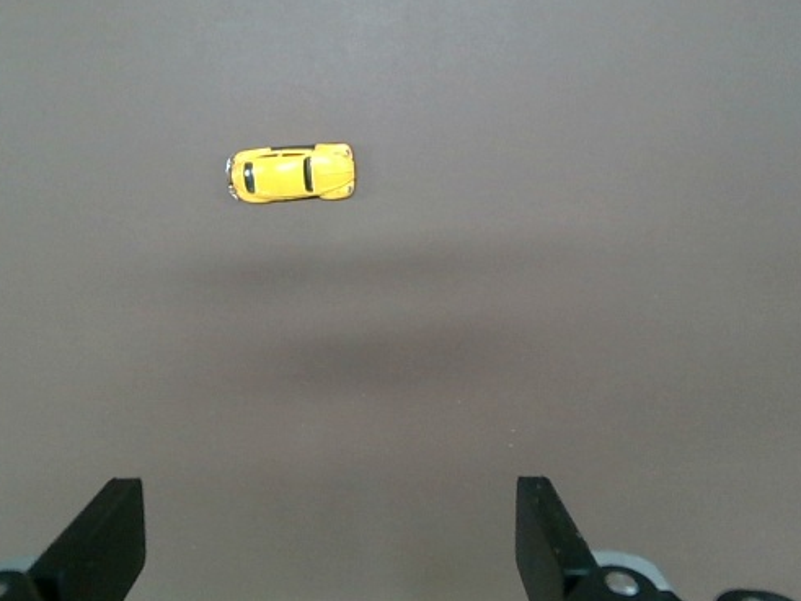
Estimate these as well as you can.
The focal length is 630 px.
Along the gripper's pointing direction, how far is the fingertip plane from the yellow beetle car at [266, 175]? 376 millimetres.
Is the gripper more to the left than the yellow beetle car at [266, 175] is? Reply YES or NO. NO.
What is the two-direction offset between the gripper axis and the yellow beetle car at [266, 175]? 79 millimetres to the left and 91 millimetres up.
